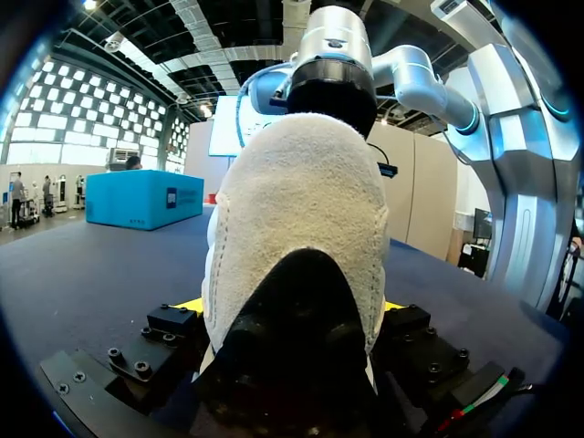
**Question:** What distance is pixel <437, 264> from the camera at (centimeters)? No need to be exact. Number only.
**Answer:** 29

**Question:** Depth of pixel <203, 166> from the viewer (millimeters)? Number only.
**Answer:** 2052

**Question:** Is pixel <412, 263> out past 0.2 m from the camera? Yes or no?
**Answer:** Yes.

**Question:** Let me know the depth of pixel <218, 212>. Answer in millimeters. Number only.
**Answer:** 65

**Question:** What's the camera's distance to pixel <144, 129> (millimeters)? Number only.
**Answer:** 4078

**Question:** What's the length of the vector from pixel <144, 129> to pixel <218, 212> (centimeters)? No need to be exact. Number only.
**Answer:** 660

